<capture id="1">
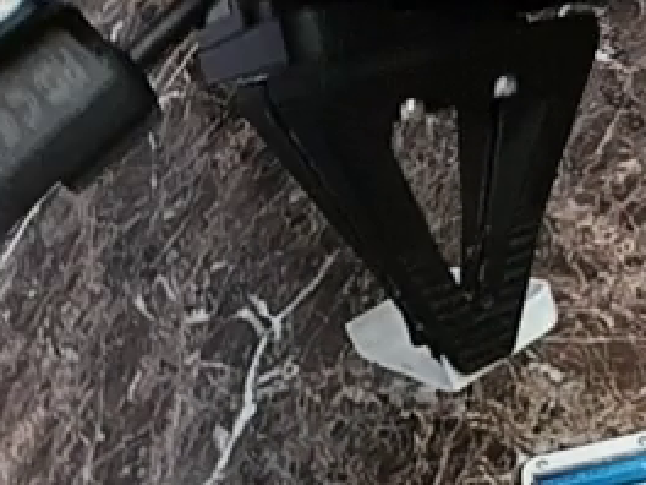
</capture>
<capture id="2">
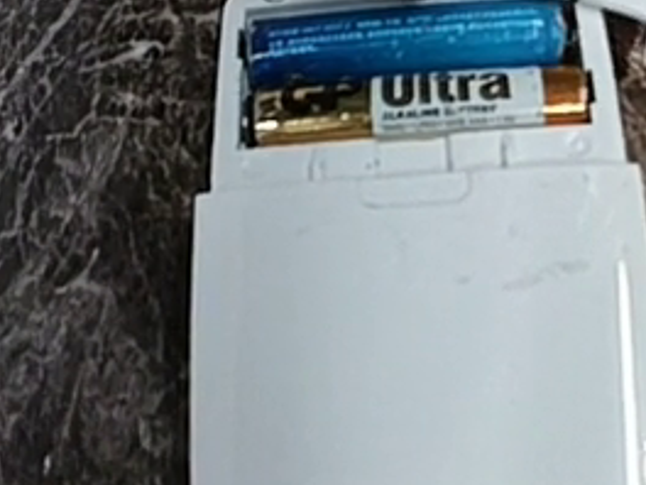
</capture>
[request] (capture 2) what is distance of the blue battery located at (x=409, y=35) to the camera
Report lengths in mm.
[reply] 106 millimeters
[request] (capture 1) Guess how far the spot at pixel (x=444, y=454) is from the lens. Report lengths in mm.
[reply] 309 millimeters
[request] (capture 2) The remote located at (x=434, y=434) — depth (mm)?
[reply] 87 millimeters
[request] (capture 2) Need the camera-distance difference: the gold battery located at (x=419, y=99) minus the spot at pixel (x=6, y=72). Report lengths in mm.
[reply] -33 millimeters
